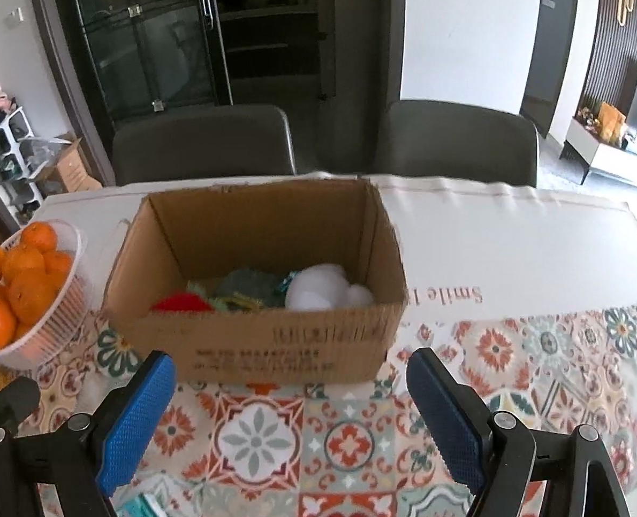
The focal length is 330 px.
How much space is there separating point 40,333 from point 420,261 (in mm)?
509

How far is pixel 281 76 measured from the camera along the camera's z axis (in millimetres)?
2864

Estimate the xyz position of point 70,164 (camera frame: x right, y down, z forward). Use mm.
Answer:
(-1249, -490, 1286)

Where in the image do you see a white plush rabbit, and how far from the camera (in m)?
(325,291), 0.296 m

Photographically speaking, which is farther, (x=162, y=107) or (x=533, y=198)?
(x=162, y=107)

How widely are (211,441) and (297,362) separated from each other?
12.9 cm

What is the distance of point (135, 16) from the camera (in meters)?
0.97

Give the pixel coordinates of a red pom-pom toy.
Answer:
(181, 304)

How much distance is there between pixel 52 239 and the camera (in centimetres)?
39.9

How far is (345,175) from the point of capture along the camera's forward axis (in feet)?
5.94

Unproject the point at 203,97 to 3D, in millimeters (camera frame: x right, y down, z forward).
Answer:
(-511, -743, 1318)

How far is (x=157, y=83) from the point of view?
4.061 ft

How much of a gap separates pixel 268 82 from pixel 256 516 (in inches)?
129.25

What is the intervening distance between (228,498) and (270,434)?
8.1cm

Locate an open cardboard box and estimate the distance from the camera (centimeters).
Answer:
[285,339], 24.2 centimeters

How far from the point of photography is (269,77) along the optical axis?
288.4 centimetres

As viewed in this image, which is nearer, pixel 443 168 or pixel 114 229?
pixel 114 229

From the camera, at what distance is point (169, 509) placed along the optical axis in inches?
9.08

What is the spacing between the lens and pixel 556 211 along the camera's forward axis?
0.52 meters

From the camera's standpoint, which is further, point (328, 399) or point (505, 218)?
point (505, 218)
